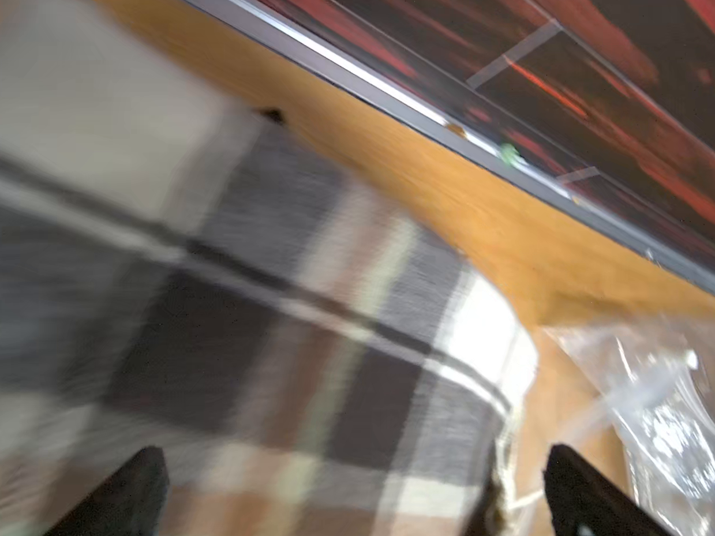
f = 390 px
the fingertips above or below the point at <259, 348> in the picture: below
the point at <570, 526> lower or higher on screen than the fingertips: lower
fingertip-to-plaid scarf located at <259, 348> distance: 2.6 inches
